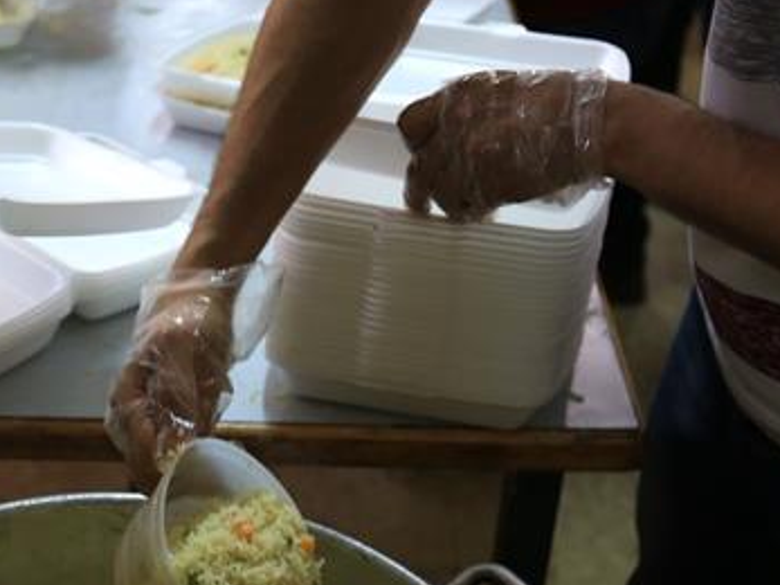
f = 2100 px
Q: camera-to-styrofoam food container seen at [412, 61] minus camera-to-white plastic glove seen at [504, 140]?
A: Around 34 cm.
Q: Which one is closer up, the spot at [520, 338] or the spot at [189, 138]?
A: The spot at [520, 338].
Q: Is it the case that the spot at [360, 498] lies farther from the camera than the wooden table? Reply YES or NO.
A: YES.
Q: Is the spot at [432, 257] less than 60 cm out from the lens? Reply YES or NO.
A: NO.
Q: Say how far the styrofoam food container seen at [412, 61] is from the white plastic glove seen at [504, 140].
A: Around 36 cm.
